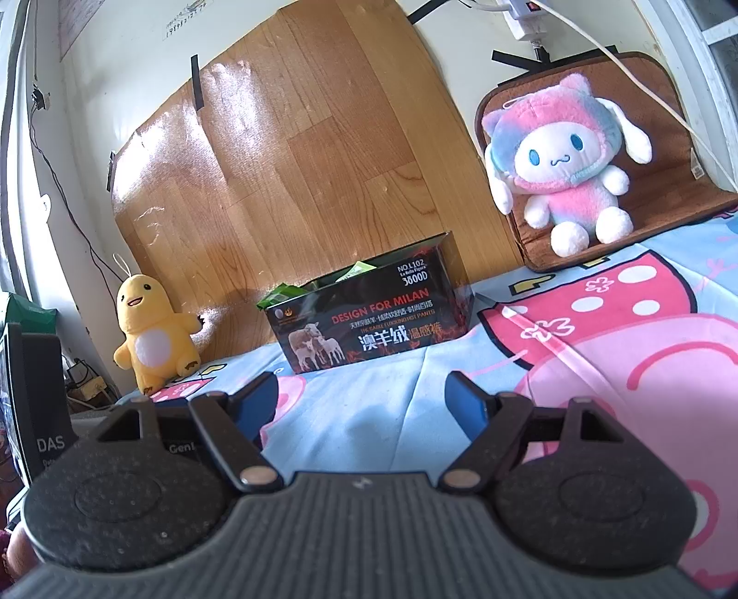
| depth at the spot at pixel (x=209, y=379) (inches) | 19.0 |
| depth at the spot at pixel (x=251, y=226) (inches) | 22.7 |
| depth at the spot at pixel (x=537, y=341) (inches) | 8.7 |
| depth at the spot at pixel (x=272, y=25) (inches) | 16.9 |
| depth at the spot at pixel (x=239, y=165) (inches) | 21.2 |
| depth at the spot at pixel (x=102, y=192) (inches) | 25.7 |
